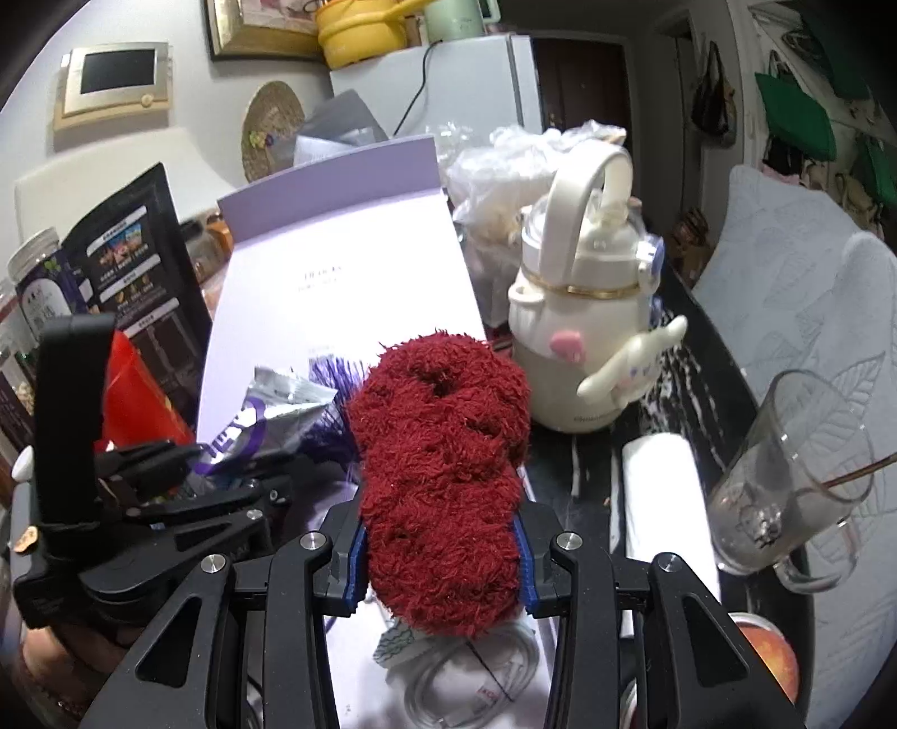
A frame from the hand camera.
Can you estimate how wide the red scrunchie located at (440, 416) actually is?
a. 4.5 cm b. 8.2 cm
a
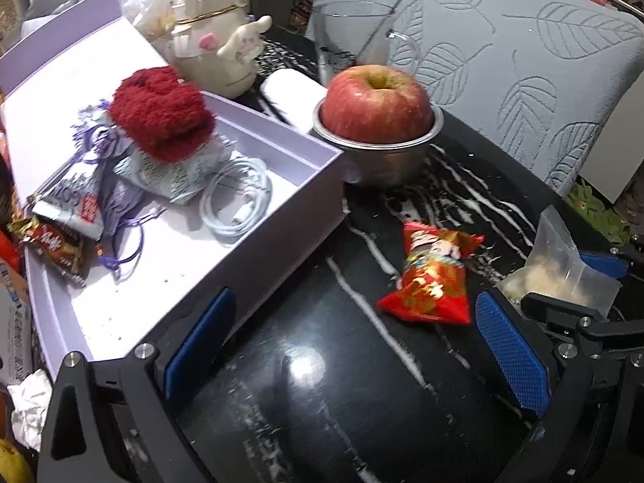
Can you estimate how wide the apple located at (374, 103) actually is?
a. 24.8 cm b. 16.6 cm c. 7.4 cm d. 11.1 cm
c
